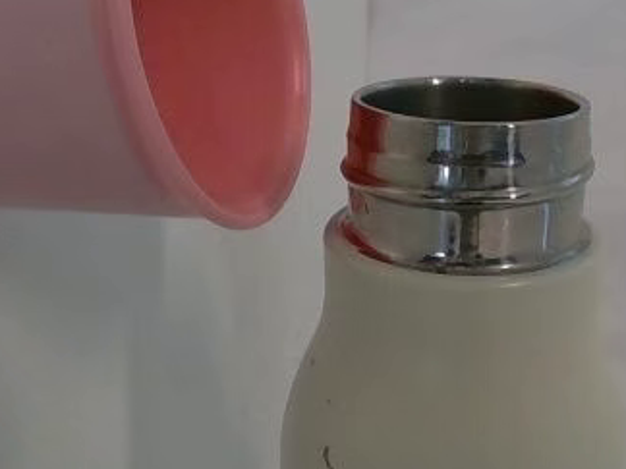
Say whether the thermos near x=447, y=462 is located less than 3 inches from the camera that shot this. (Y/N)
N

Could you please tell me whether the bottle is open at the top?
Yes, the top of the bottle is open.

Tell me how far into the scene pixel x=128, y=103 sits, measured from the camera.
From the lens, pixel x=128, y=103 is about 4.5 inches away.

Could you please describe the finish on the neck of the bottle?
Shiny, reflective metal.

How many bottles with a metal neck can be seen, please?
Just one.

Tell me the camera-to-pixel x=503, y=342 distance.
Measured from the camera, pixel x=503, y=342 is 4.5 inches away.

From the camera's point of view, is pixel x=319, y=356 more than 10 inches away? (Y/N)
N

